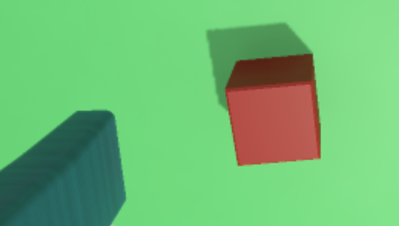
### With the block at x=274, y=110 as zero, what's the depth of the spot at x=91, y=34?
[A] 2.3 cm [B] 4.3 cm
B

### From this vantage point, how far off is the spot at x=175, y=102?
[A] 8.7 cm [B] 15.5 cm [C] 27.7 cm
C

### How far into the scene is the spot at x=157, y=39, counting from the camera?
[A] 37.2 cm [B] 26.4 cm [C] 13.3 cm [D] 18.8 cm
B

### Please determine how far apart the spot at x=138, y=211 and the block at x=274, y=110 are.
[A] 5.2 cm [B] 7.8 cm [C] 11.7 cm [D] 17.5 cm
C

